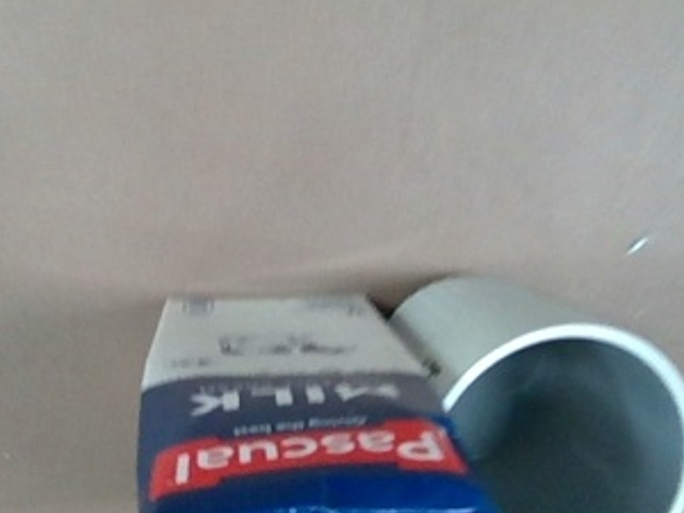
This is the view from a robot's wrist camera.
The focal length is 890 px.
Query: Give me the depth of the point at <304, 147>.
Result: 31.4 centimetres
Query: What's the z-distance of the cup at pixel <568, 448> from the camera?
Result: 30.1 centimetres
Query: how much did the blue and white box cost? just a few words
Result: can't tell from a photo
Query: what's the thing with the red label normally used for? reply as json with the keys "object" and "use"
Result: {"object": "milk carton", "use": "holding milk for drinking or cooking"}
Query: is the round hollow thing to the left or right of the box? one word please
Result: right
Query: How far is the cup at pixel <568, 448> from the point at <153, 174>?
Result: 17.1 centimetres
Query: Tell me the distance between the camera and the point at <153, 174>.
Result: 30.9 centimetres
